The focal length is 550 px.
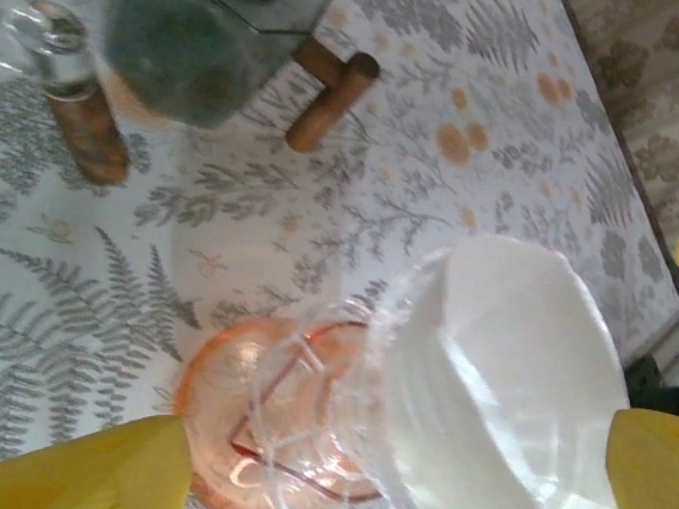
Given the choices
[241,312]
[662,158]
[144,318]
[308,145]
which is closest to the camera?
[144,318]

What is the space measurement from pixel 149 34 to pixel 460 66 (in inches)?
12.81

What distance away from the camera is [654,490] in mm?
75

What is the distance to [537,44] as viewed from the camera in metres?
0.623

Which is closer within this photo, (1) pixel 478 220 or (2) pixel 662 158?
(1) pixel 478 220

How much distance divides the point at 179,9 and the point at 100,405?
18.3 cm

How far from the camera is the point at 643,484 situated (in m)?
0.078

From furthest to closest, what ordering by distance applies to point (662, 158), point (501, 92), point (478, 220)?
point (662, 158) > point (501, 92) > point (478, 220)

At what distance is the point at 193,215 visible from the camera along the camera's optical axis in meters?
0.312

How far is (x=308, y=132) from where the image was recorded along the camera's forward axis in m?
0.328

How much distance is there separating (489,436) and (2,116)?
26.1 cm

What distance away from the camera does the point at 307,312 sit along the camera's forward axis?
0.339 metres

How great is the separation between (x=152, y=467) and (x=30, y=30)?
6.10 inches

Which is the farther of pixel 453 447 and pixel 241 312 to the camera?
pixel 241 312

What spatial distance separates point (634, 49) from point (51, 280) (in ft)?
2.452

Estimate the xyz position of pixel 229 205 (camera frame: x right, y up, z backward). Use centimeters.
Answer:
(-6.4, 2.9, -32.7)

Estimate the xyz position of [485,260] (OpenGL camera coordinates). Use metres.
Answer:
(0.049, -0.002, -0.180)

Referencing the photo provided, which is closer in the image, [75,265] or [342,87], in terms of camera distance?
[75,265]

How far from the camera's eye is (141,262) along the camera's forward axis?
289mm

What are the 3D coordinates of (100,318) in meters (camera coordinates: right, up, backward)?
(-0.113, -0.030, -0.270)

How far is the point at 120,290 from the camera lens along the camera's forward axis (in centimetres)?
27.9

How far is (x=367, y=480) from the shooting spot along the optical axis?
0.222 metres

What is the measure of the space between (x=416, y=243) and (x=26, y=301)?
0.253 m
